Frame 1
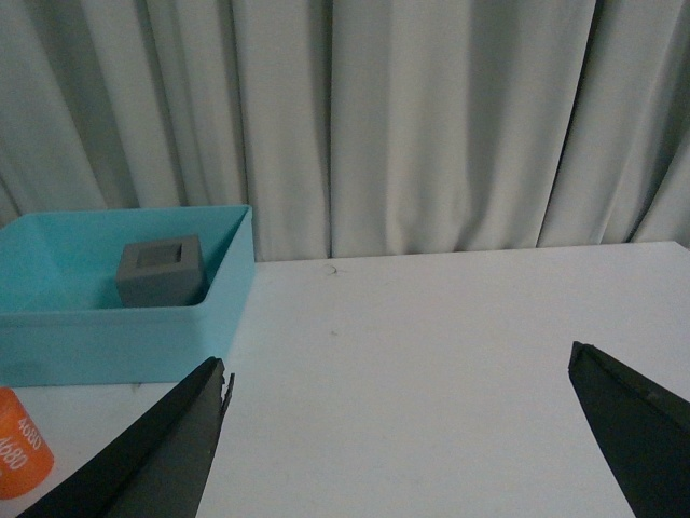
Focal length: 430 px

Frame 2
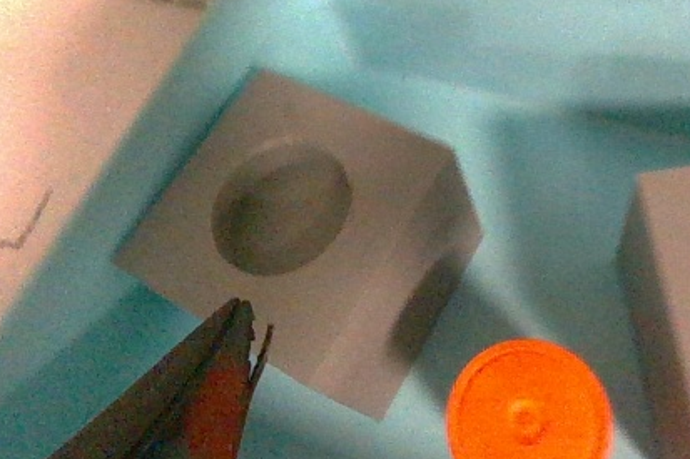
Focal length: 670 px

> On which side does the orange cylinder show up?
right
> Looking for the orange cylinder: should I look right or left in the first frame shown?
left
